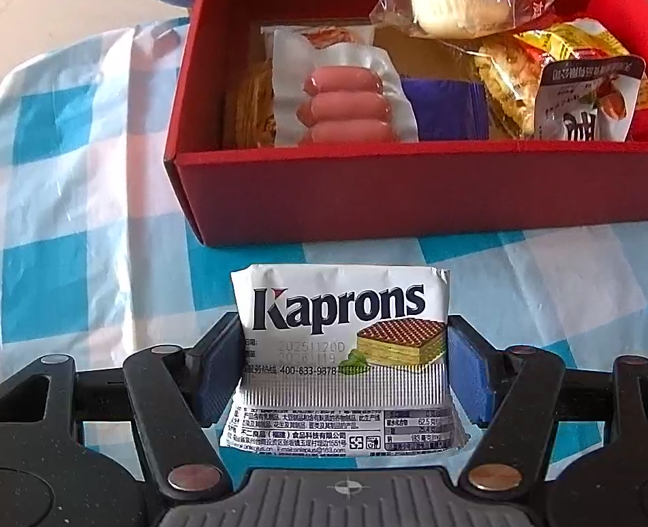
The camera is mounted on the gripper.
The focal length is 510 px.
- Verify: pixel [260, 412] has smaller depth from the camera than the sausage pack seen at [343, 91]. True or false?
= true
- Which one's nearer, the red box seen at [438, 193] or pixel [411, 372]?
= pixel [411, 372]
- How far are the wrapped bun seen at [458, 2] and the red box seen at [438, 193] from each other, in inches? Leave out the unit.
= 4.6
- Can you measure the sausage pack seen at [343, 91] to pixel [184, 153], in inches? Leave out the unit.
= 3.4
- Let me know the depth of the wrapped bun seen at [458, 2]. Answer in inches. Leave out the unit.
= 9.6
